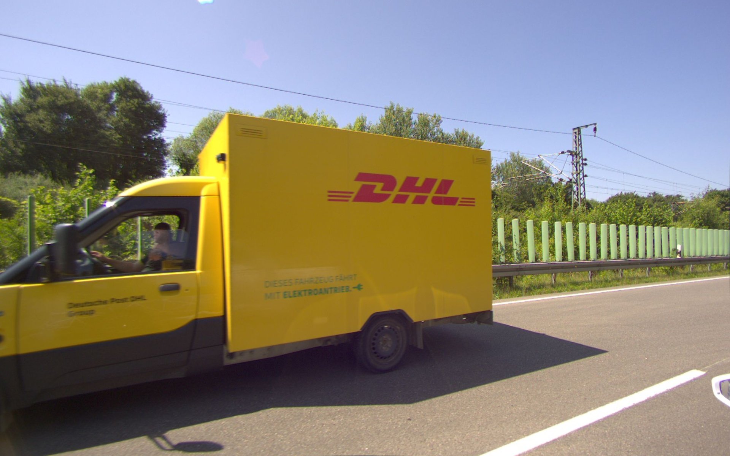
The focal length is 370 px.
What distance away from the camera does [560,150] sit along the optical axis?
95.3 ft

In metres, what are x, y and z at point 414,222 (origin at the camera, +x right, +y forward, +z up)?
(0.53, 4.19, 0.09)

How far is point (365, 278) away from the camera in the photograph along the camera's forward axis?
12.6 ft

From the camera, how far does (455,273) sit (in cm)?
449

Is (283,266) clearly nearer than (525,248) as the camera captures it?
Yes

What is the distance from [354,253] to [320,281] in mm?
430

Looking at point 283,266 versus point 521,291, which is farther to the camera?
point 521,291

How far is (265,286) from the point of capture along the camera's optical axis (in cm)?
345

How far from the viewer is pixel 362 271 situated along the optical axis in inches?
151

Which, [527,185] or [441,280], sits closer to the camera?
[441,280]

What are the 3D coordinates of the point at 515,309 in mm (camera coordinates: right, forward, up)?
(2169, 5484, -1103)

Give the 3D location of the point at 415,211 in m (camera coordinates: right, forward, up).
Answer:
(0.54, 4.19, 0.21)

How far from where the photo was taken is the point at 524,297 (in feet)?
16.7

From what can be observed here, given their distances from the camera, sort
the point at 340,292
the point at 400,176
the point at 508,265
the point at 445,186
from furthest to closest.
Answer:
the point at 508,265
the point at 445,186
the point at 400,176
the point at 340,292

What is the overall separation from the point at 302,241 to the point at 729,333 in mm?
6606

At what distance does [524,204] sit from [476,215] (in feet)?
2.97

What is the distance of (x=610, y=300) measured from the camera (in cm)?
845

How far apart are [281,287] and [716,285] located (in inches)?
548

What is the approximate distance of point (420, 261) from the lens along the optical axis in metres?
4.22

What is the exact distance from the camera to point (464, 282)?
15.0ft

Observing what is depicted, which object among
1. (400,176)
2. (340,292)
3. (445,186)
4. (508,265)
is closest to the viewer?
(340,292)

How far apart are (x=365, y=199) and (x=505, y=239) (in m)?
2.18

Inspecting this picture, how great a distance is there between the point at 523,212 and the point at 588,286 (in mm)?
7129
